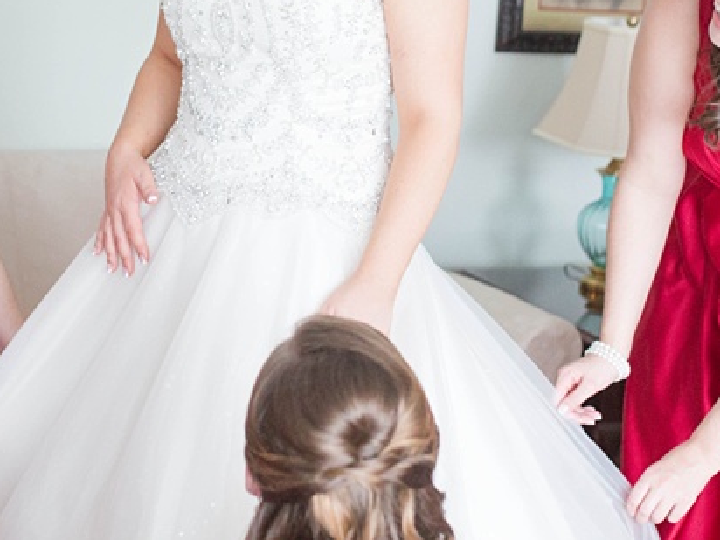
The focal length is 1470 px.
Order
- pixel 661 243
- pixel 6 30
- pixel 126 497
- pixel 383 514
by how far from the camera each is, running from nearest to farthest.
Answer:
pixel 383 514 < pixel 126 497 < pixel 661 243 < pixel 6 30

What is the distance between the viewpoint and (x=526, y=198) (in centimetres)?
422

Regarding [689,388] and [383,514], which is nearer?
[383,514]

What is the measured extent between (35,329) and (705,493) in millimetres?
954

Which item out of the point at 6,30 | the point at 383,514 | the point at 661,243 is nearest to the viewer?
the point at 383,514

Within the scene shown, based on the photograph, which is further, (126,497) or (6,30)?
(6,30)

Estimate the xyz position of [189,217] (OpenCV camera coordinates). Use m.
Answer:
(-0.22, -0.07, 1.93)

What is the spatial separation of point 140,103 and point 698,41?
0.81 meters

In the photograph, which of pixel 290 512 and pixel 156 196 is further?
pixel 156 196

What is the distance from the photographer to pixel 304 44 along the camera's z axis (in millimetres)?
1838

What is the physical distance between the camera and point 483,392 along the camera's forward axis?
6.23 feet

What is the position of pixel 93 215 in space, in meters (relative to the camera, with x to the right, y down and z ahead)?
(-0.63, -0.13, 3.46)

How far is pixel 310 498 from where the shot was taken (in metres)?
1.22

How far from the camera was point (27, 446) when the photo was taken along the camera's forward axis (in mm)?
1933

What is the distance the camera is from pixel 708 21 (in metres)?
1.96

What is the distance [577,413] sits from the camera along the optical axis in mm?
1967

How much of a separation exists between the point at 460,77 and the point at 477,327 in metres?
0.36

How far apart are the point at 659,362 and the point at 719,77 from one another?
0.44 metres

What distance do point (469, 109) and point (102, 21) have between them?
3.55 ft

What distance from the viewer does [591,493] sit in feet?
6.26

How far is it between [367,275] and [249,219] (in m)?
0.19

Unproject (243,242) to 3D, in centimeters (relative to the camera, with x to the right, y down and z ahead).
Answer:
(-15, -4, 186)

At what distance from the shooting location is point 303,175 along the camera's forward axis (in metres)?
1.87
